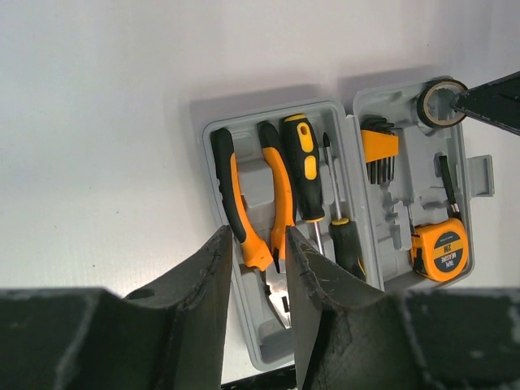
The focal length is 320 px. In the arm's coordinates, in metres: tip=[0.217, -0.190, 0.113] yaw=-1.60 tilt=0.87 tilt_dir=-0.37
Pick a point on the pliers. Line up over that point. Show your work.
Pliers: at (262, 257)
Going straight down, the gripper lands at: (217, 214)
Error right in the picture ≈ 0.033 m
Error up in the picture ≈ -0.034 m
Picture right, in the arm's axes = (cos(yaw), sin(yaw)) = (cos(-1.60), sin(-1.60)) = (-0.029, -1.000)
Picture up, in the arm's axes = (-sin(yaw), cos(yaw)) = (1.000, -0.029)
Move = error right × picture right + error up × picture up = 0.033 × (-0.029, -1.000) + (-0.034) × (1.000, -0.029) = (-0.035, -0.032) m
New position = tip + move = (0.217, -0.190) + (-0.035, -0.032) = (0.182, -0.222) m
Length of the move = √((-0.035)² + (-0.032)²) = 0.047 m
Lined up before the move (within 0.02 m)? 0.047 ≥ 0.02, so no
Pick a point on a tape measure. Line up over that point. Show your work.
Tape measure: at (439, 245)
Going straight down, the gripper lands at: (217, 214)
Error right in the picture ≈ 0.213 m
Error up in the picture ≈ -0.043 m
Picture right, in the arm's axes = (cos(yaw), sin(yaw)) = (cos(-1.60), sin(-1.60)) = (-0.029, -1.000)
Picture up, in the arm's axes = (-sin(yaw), cos(yaw)) = (1.000, -0.029)
Move = error right × picture right + error up × picture up = 0.213 × (-0.029, -1.000) + (-0.043) × (1.000, -0.029) = (-0.049, -0.212) m
New position = tip + move = (0.217, -0.190) + (-0.049, -0.212) = (0.168, -0.402) m
Length of the move = √((-0.049)² + (-0.212)²) = 0.218 m
Lined up before the move (within 0.02 m)? 0.218 ≥ 0.02, so no
